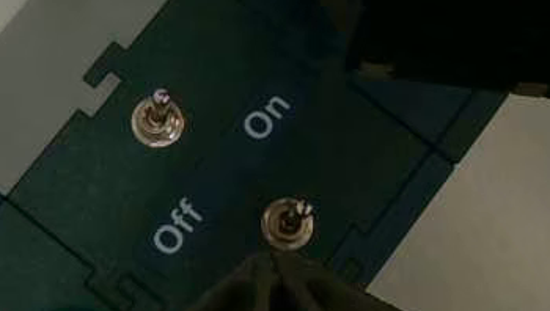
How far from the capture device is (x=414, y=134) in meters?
0.229

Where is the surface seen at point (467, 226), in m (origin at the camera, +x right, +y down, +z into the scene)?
(0.085, 0.032, 0.310)

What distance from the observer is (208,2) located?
0.754ft

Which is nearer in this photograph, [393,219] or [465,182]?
[393,219]

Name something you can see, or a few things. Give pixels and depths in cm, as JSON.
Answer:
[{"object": "toggle switches", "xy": [288, 223], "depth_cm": 22.1}]

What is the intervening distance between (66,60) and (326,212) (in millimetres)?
100

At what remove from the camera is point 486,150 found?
31.5 cm

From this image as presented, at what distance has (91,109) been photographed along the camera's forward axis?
0.223 meters

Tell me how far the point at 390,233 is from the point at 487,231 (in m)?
0.103

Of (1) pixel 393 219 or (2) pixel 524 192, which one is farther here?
(2) pixel 524 192

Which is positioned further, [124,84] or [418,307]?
[418,307]

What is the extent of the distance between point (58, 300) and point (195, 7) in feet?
0.351

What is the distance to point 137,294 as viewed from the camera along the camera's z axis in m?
0.216

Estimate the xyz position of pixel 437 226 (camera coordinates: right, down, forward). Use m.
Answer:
(0.072, 0.032, 0.308)

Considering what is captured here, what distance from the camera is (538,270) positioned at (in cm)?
30.9

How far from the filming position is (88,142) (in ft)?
0.726

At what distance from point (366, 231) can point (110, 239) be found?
0.083 m

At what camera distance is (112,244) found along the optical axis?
8.57 inches
